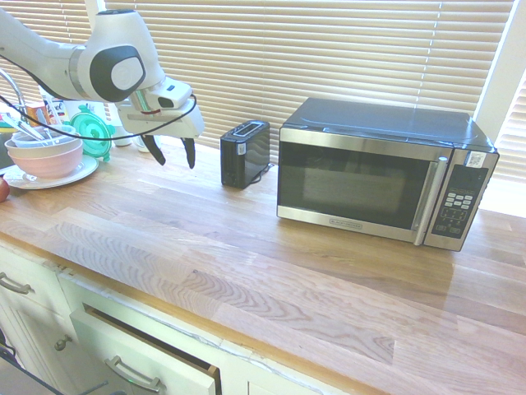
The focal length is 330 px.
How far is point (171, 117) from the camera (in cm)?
68.7
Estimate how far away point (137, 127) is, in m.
0.736
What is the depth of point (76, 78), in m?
0.532
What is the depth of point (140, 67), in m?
0.574
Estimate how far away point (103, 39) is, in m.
0.534
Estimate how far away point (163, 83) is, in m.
0.647
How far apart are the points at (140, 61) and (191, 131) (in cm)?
16.8
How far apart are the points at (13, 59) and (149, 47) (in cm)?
21.1
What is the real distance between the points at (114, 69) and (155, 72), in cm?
10.9
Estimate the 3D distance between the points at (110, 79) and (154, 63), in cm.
12.0
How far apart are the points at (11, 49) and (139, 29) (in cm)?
19.7
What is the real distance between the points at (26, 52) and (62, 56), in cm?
5.0
